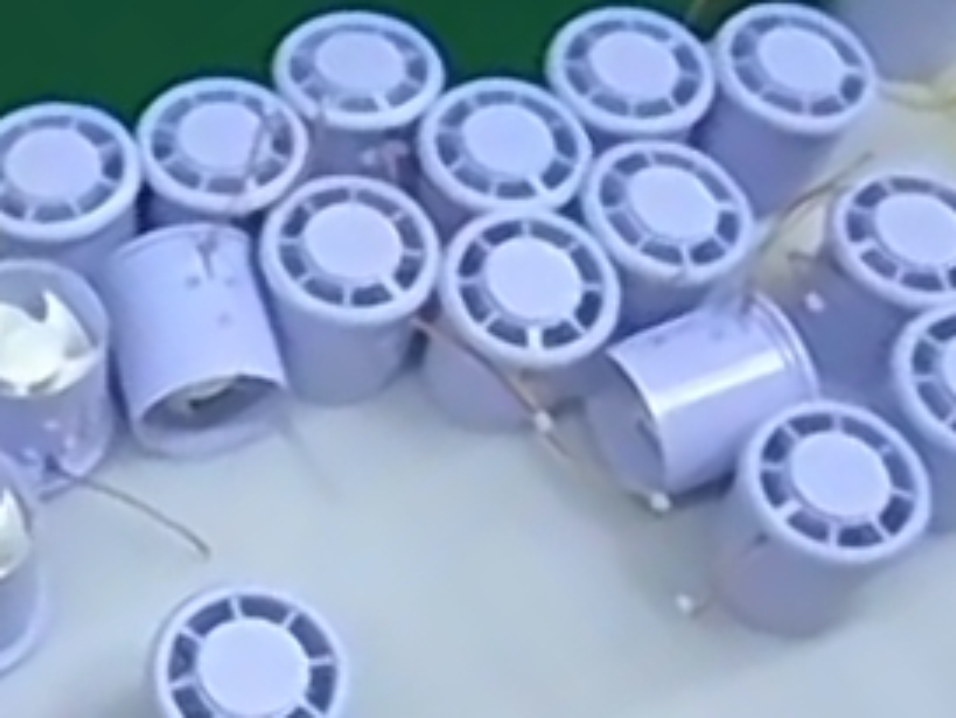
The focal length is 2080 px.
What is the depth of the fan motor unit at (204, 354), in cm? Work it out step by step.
Edges: (159, 228), (219, 450)
Actual size ≈ 7.4 cm
Size in the image = sqrt((219 - 159)^2 + (450 - 228)^2) = 230 px
Distance = focal length * actual size / size in the image = 2080 * 7.4 / 230 = 66.9 cm
